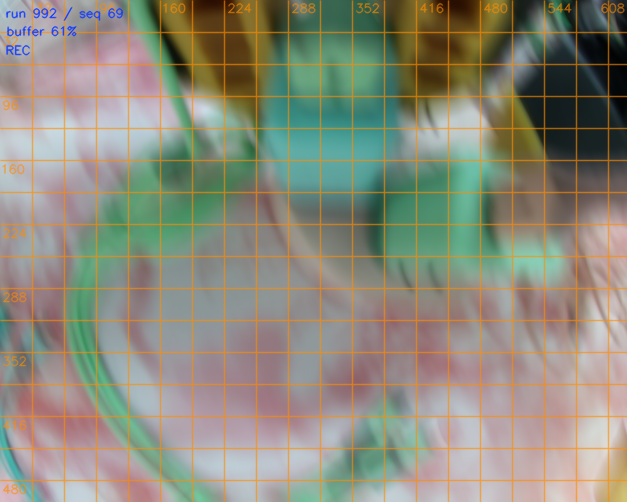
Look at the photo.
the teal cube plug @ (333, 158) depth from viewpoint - 6.3 cm.
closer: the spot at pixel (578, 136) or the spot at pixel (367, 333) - The spot at pixel (578, 136).
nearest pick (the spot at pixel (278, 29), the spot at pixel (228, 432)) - The spot at pixel (278, 29).
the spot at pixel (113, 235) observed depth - 10.2 cm.
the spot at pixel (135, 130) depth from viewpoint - 11.1 cm.
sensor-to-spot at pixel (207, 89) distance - 6.5 cm.
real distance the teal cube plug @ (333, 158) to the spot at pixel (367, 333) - 8.6 cm.
